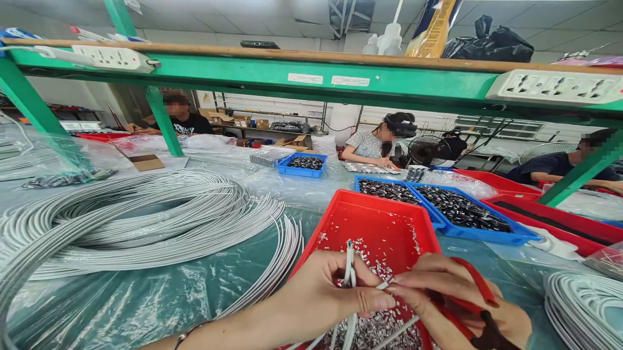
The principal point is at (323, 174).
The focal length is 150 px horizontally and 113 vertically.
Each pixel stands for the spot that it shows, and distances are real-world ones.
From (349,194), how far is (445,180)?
2.128 ft

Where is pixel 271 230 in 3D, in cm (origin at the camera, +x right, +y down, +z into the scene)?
(-14.0, 20.2, 41.1)

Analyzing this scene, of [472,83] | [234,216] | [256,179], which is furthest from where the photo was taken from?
[256,179]

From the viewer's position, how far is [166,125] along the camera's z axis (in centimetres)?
77.9

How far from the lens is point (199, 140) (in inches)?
39.21

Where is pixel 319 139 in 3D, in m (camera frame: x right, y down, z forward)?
(-0.068, -0.762, 2.553)

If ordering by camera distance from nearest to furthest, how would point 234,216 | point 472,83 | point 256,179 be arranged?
1. point 472,83
2. point 234,216
3. point 256,179

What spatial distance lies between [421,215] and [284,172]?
63.9cm

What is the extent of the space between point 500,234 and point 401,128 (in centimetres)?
76.2

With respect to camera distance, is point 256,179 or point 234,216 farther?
point 256,179

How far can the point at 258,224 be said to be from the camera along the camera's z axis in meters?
0.42

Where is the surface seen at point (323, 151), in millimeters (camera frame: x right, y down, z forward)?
(7, -477, 2453)

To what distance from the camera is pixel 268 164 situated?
88.1cm

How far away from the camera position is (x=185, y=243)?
12.70 inches

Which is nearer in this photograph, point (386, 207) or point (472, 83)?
point (472, 83)

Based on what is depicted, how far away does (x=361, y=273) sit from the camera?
14.1 cm

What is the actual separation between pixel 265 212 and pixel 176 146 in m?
0.84

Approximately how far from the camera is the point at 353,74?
11.93 inches

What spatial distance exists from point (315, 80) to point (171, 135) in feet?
3.08

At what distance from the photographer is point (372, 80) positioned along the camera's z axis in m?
0.30

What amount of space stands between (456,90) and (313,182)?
608 millimetres

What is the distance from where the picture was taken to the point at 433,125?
2.73 m
